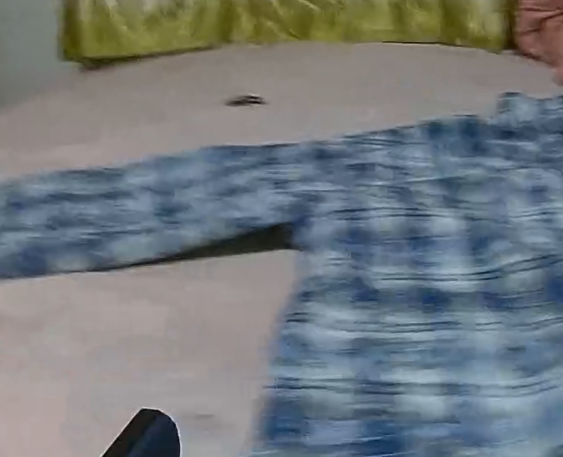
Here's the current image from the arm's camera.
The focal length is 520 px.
Question: Estimate the distance between the camera and the surface at (178, 231). Tell me briefly.
Answer: It's roughly 36.3 cm from the lens.

Question: Depth estimate for the surface at (89, 443), please. Tell me briefly.
Answer: Maybe 21.5 cm.

Question: I'd like the distance from the camera to the surface at (318, 452). Tell me briefly.
Answer: Approximately 19.5 cm.

Question: Can you estimate how far the surface at (12, 8) is from the surface at (318, 452)? Tell me briefly.
Answer: Around 164.2 cm.

Question: Determine whether the surface at (372, 322) or the surface at (246, 3) is closer to the camera. Tell me briefly.
Answer: The closer one is the surface at (372, 322).

Question: The surface at (12, 8) — depth? Tell me briefly.
Answer: Depth: 134.5 cm.

Question: Would you say the surface at (240, 165) sits under 100 cm away from the camera? Yes or no?
Answer: Yes.

Question: how far away is the surface at (89, 443) from the surface at (178, 231)
Tell me briefly.
Answer: About 17.7 cm apart.

